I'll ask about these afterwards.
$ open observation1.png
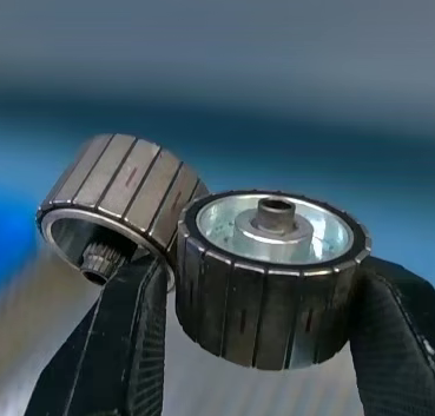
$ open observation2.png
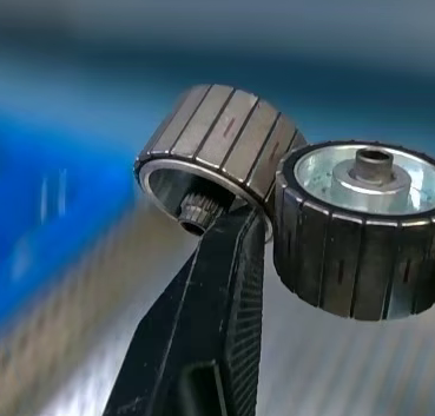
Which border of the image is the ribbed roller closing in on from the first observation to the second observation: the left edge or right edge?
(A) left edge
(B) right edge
(B) right edge
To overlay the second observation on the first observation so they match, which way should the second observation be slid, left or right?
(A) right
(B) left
(B) left
